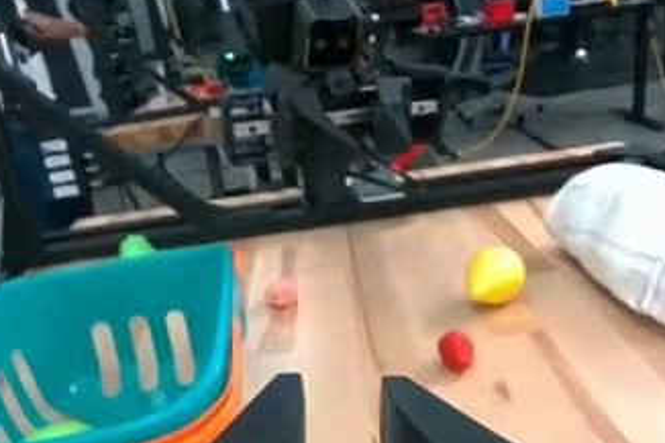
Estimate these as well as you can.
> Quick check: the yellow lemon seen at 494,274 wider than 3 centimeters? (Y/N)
Y
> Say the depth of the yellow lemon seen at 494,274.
approx. 50.2 centimeters
